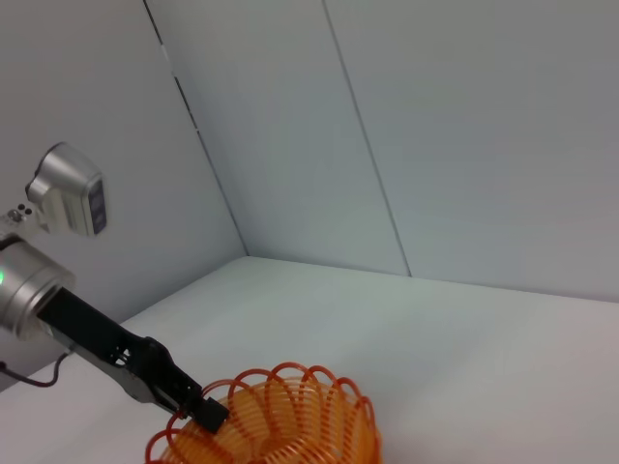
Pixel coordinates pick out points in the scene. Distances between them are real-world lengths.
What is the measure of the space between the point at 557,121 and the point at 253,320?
42.4 cm

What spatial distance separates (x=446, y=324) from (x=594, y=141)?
20.9 cm

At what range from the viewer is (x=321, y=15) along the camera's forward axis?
618mm

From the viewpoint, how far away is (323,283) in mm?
761

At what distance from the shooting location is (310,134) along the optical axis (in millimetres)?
723

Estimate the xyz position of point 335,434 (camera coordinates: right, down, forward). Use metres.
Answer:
(0.013, 0.139, 0.405)

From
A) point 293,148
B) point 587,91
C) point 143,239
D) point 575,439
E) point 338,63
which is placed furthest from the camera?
point 143,239

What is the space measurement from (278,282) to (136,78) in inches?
15.64

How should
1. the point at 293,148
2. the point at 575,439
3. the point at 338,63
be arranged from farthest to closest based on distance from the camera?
the point at 293,148
the point at 338,63
the point at 575,439

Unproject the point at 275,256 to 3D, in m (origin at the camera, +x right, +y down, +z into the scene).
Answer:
(-0.066, 0.038, 0.942)

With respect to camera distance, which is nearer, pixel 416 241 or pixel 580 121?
pixel 580 121

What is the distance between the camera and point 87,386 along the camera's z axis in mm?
721

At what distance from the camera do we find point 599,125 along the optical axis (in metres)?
0.436

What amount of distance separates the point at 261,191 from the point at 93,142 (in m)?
0.261

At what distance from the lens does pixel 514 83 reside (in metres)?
0.474

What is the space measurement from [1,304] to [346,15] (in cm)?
40.8

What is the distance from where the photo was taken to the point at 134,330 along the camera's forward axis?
2.798 feet

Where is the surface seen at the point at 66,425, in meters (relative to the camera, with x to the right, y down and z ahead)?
(-0.269, 0.207, 0.637)

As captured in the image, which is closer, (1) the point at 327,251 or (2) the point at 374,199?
(2) the point at 374,199

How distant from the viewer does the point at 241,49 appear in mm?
765

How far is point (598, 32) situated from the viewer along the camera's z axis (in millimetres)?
409

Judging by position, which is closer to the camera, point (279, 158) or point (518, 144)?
point (518, 144)

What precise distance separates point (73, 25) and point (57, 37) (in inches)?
1.24
